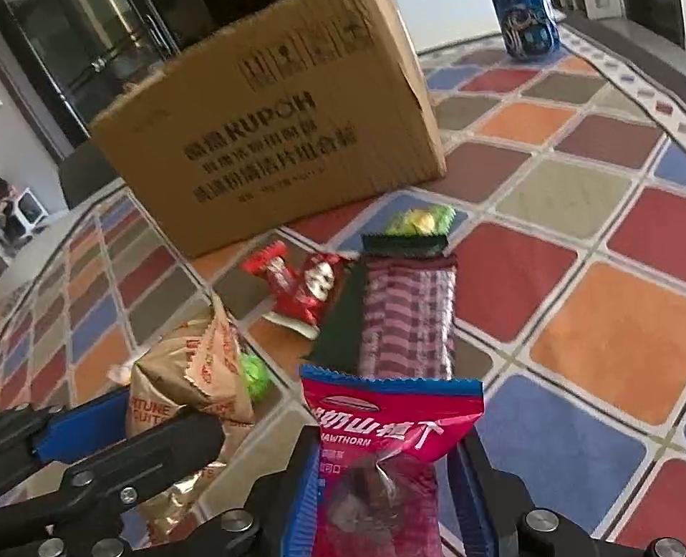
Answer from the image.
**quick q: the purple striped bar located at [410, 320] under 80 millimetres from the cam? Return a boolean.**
False

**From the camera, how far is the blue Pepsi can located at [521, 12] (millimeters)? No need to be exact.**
369

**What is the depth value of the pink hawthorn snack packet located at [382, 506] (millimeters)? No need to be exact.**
98

